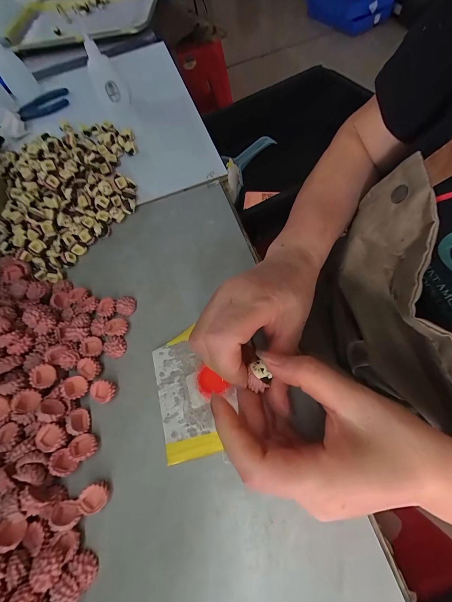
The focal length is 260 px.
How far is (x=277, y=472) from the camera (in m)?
0.12

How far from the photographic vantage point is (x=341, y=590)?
16.3 centimetres

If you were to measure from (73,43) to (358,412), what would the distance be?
0.75 meters

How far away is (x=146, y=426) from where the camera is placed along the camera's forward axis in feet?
0.71

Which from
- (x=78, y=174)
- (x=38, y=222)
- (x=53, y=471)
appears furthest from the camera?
(x=78, y=174)

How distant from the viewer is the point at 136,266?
28.0cm

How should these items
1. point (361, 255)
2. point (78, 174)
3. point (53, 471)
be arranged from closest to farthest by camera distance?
point (53, 471)
point (361, 255)
point (78, 174)

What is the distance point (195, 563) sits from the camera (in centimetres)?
17.5

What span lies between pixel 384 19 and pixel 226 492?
272.6 centimetres

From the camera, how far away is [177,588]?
0.17 metres

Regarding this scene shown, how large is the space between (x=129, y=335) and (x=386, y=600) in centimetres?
25.9

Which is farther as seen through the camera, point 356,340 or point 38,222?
point 356,340

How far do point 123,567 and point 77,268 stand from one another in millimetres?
264

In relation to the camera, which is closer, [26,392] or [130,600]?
[130,600]

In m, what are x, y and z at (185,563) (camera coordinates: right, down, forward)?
(-0.028, 0.179, 0.176)

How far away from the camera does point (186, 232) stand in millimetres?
295

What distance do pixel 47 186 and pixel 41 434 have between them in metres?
0.26

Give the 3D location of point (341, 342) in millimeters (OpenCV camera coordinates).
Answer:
(159, 57, 357)

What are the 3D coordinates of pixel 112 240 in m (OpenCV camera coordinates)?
(-0.132, -0.070, 0.299)

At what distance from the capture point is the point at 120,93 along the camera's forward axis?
38.5 centimetres

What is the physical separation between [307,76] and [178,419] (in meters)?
0.94

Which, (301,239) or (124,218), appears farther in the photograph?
(124,218)

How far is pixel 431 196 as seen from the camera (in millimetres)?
177
